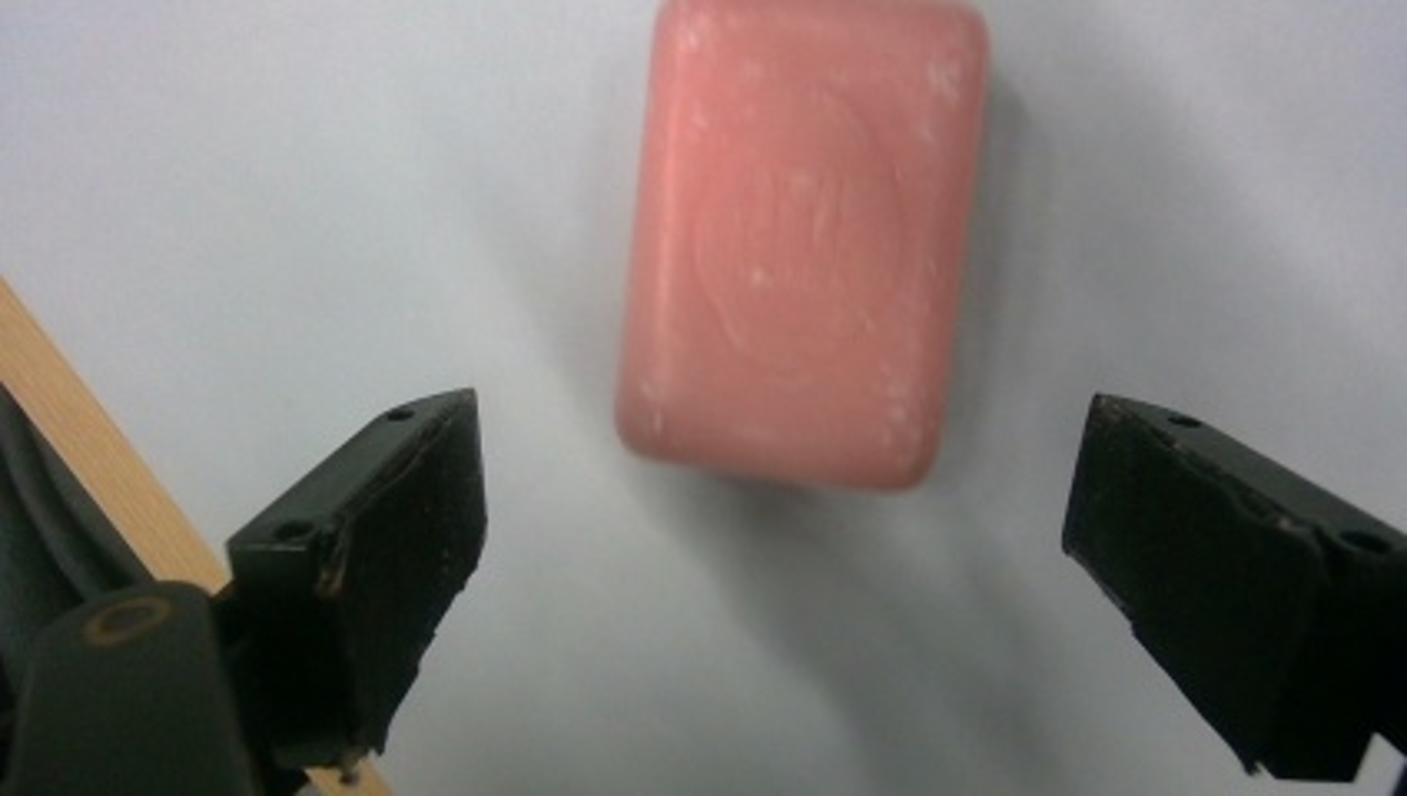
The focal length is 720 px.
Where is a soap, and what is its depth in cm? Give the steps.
Location: (814, 117)
Edge pixels: (638, 218), (961, 252)
Apparent size = sqrt((961 - 638)^2 + (252 - 218)^2) = 325 px
Physical size ≈ 5.0 cm
Depth = focal length * physical size / apparent size = 720 * 5.0 / 325 = 11.1 cm
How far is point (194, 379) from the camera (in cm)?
15.3
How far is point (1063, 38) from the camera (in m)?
0.132
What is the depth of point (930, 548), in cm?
14.3
